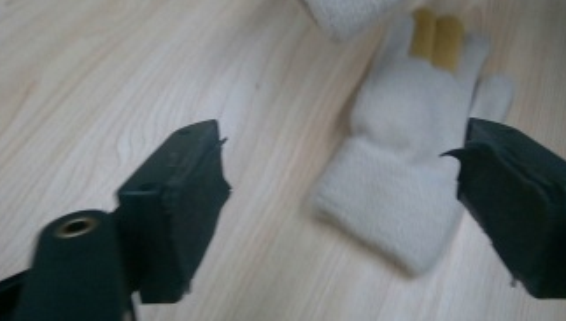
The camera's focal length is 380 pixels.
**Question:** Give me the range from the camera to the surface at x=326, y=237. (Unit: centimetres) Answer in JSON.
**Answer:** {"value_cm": 21.1}

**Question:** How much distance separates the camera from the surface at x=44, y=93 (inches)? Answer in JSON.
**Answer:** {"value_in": 9.6}

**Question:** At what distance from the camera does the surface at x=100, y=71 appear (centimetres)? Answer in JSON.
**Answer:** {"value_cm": 25.5}

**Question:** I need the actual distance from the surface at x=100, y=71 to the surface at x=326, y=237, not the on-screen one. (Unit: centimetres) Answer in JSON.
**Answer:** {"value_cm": 17.9}

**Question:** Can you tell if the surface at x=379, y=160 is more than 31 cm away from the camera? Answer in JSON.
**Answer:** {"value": false}

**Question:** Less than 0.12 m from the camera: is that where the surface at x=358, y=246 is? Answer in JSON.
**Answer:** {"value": false}

